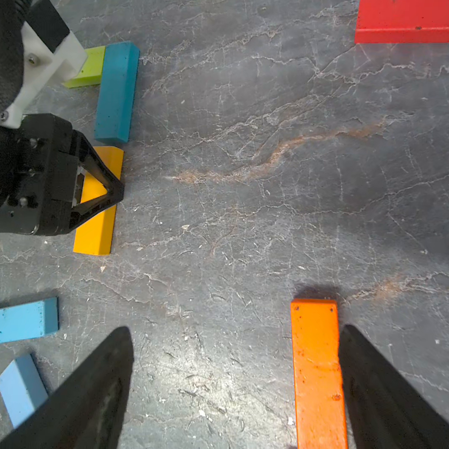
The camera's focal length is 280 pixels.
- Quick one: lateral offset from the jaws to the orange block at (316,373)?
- Right: 2 inches
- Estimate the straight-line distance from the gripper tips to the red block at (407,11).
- 9 inches
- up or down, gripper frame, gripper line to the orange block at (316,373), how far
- Down: 3 inches
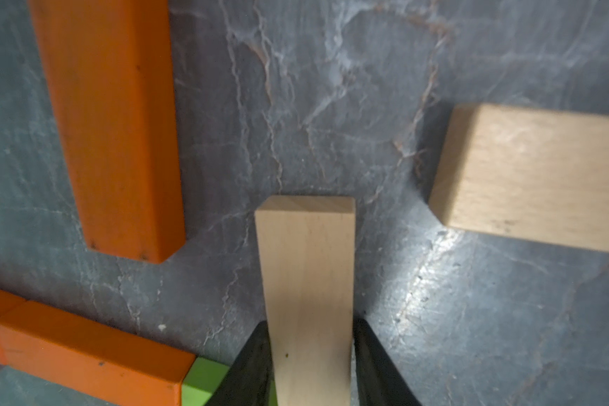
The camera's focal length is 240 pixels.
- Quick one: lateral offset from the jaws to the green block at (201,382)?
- Left: 2 inches
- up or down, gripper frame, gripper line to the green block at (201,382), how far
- Down: 1 inch
